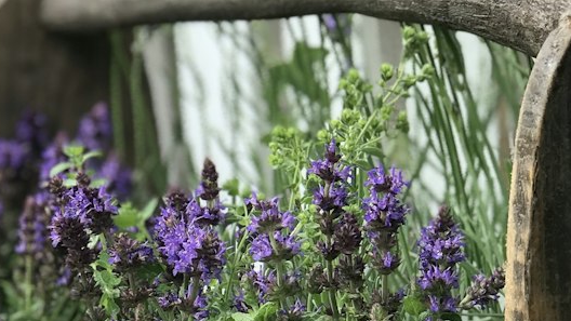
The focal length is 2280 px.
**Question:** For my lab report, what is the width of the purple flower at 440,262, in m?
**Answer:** 0.025 m

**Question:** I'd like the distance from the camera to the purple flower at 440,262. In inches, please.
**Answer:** 51.9 in

